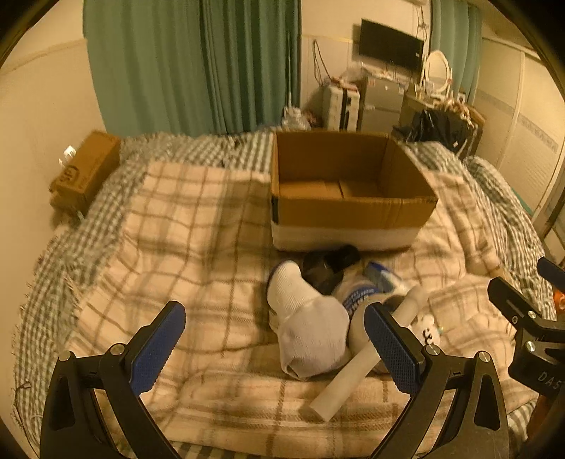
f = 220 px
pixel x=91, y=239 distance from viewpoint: 1 ft
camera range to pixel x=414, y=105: 5 ft
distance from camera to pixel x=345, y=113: 5 ft
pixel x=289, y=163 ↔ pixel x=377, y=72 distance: 7 ft
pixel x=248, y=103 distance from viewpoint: 6 ft
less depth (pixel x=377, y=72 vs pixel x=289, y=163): pixel x=289, y=163
